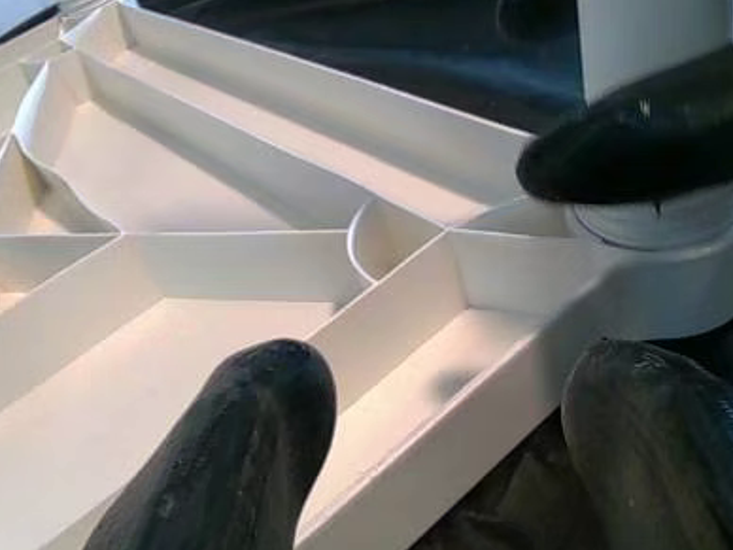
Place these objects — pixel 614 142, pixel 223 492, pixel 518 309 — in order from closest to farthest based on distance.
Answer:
pixel 223 492, pixel 614 142, pixel 518 309

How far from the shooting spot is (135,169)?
0.352 m

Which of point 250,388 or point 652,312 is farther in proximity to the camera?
point 652,312

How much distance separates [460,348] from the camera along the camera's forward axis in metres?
0.203

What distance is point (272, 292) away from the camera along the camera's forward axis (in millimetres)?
241

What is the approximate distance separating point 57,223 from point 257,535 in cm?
29.5

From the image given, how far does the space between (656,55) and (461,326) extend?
8.4 centimetres

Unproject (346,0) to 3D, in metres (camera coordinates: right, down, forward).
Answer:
(-0.012, -0.163, 0.463)

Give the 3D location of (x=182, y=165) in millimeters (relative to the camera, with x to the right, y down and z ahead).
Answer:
(-80, -48, 339)

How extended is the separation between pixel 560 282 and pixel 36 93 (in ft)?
1.042

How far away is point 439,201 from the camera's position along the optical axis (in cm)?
25.1

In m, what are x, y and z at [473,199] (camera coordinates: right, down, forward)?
(0.034, -0.024, 0.246)

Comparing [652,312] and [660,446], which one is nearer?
[660,446]

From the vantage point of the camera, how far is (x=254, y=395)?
0.081m

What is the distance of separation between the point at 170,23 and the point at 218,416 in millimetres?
375

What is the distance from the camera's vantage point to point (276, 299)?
0.242 metres

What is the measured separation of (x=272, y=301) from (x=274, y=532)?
0.171m

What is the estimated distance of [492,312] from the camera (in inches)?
8.24

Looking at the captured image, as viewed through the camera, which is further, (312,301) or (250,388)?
(312,301)

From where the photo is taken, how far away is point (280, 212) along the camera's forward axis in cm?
28.0

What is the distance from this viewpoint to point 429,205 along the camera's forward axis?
25.0cm

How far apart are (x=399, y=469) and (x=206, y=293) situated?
115 mm

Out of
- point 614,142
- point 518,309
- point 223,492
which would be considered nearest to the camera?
point 223,492
